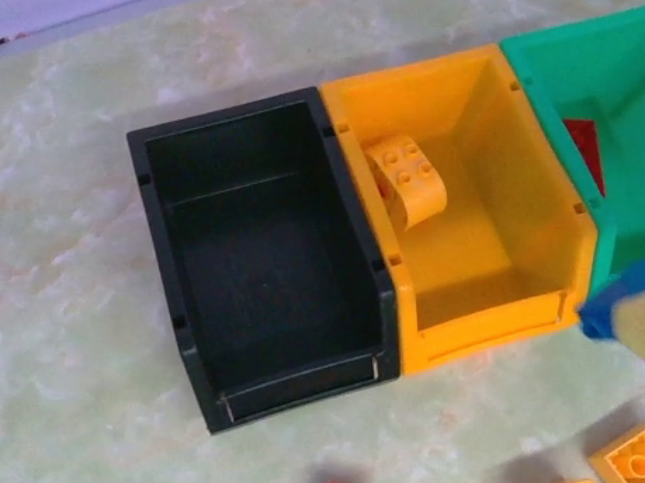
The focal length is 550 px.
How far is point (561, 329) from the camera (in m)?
0.375
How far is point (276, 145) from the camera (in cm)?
36.6
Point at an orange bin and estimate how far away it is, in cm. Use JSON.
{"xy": [491, 268], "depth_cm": 38.4}
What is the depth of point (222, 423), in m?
0.322
